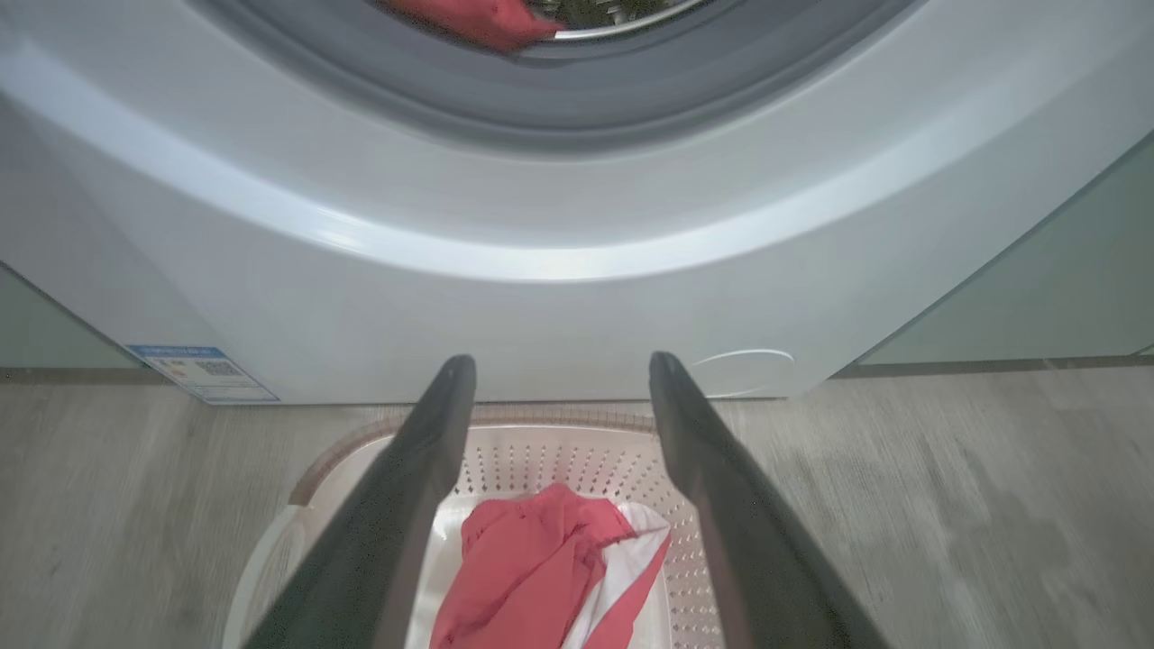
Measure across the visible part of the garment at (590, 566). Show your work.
Actual size ≈ 15.8 cm
Endpoints: (460, 566), (663, 566)
Size in the image = 663 - 460 = 203 px
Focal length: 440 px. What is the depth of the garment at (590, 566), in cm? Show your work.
Depth = focal length · actual size / size in the image = 440 · 15.8 / 203 = 34.2 cm
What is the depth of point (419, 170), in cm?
23.5
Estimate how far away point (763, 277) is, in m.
0.301
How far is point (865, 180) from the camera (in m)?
0.240
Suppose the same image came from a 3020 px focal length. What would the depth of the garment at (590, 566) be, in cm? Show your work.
Depth = focal length · actual size / size in the image = 3020 · 15.8 / 203 = 235.1 cm
